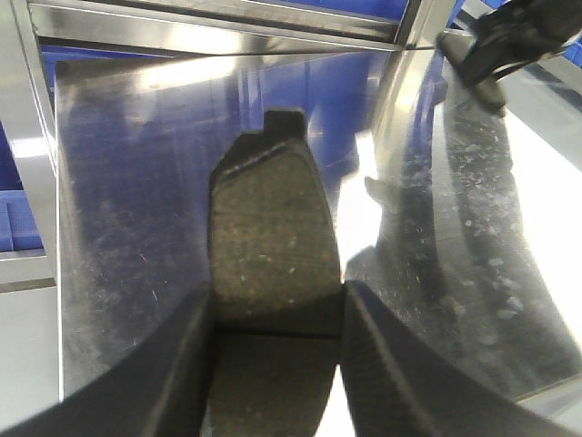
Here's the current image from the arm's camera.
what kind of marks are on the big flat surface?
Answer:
small specks and scuffs
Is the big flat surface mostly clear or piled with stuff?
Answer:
mostly clear
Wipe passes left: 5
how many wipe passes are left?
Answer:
5 passes
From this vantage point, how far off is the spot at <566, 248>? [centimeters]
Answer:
46.2 centimeters
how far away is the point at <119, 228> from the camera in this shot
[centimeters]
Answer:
39.8 centimeters
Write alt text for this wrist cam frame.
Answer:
A wrist camera looks down on a shiny, scuffed metallic surface, with dark gripper parts in the foreground.
